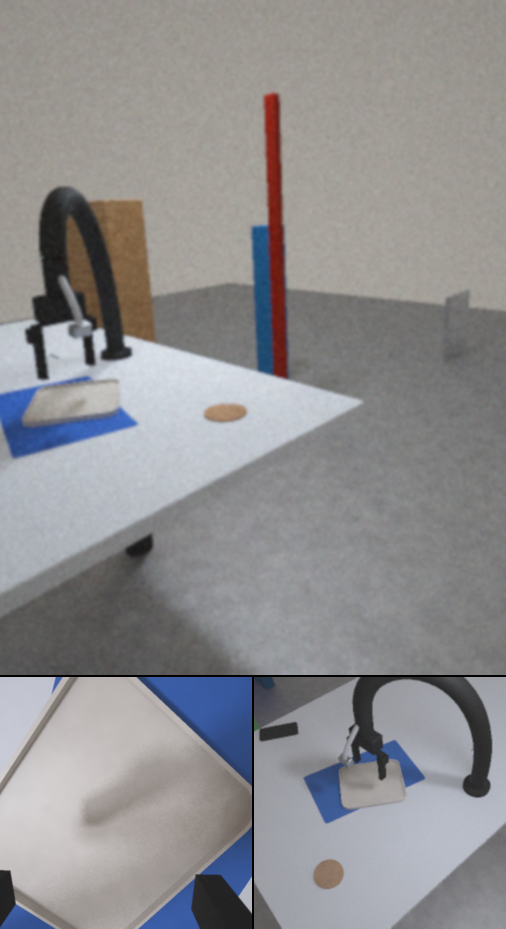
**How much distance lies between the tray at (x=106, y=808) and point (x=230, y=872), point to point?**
About 134 millimeters.

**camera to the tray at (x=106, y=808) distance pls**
About 167 millimeters.

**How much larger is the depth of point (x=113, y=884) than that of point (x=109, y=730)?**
About 39 millimeters.

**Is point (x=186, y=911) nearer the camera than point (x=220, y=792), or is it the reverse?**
Point (x=220, y=792).

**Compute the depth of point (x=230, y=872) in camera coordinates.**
About 193 millimeters.

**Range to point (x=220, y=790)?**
About 167 millimeters.

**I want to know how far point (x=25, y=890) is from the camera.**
About 186 millimeters.

